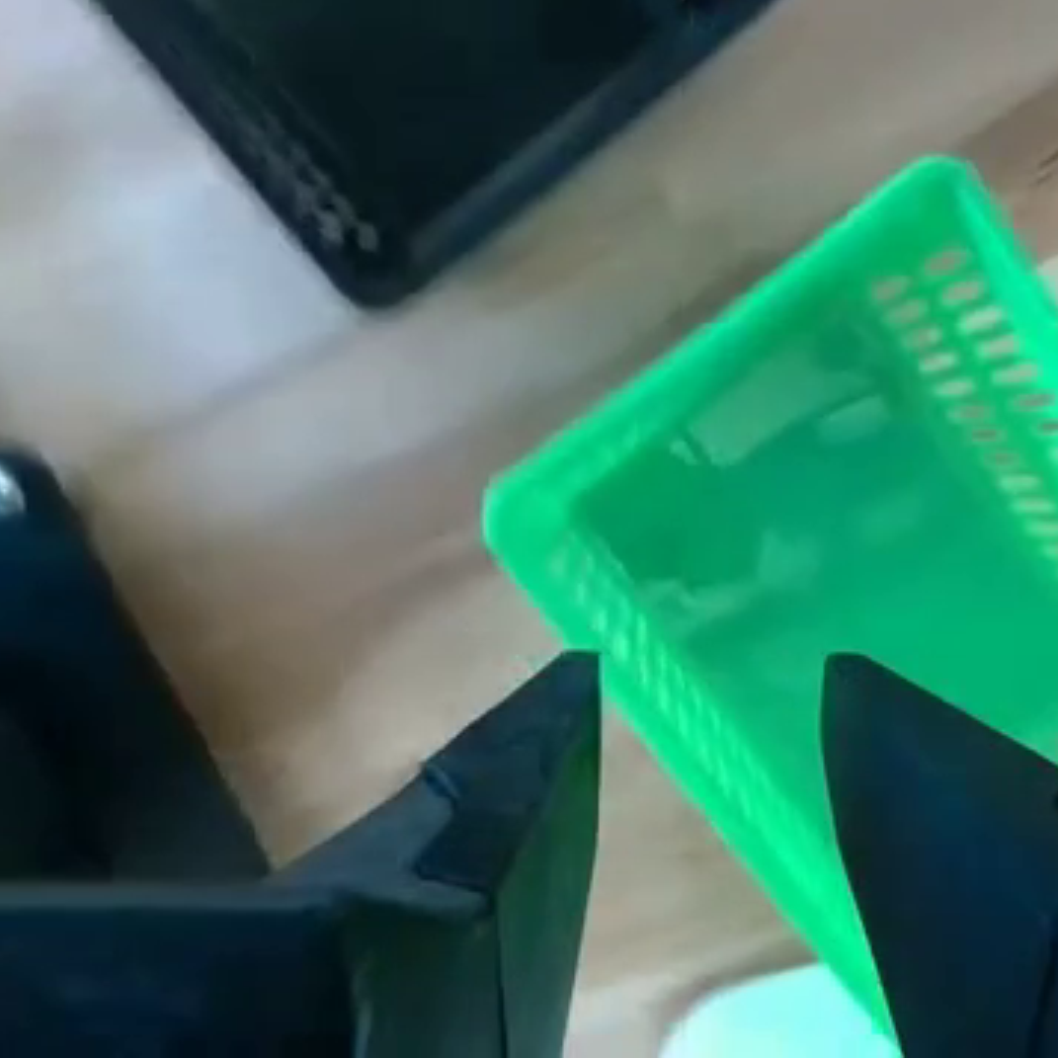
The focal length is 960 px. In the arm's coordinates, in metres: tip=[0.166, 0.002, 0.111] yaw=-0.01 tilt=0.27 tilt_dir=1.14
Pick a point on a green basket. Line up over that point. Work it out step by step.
Green basket: at (866, 481)
Where the gripper would land: (628, 565)
Error right in the image ≈ 0.057 m
Error up in the image ≈ 0.020 m
Image right, in the arm's axes = (cos(yaw), sin(yaw)) = (cos(-0.01), sin(-0.01)) = (1.000, -0.010)
Image up, in the arm's axes = (-sin(yaw), cos(yaw)) = (0.010, 1.000)
Move = error right × image right + error up × image up = 0.057 × (1.000, -0.010) + 0.020 × (0.010, 1.000) = (0.057, 0.019) m
New position = tip + move = (0.166, 0.002) + (0.057, 0.019) = (0.223, 0.021) m
Distance to move = √(0.057² + 0.019²) = 0.060 m
Lined up to begin with (within 0.02 m)? 0.060 ≥ 0.02, so no
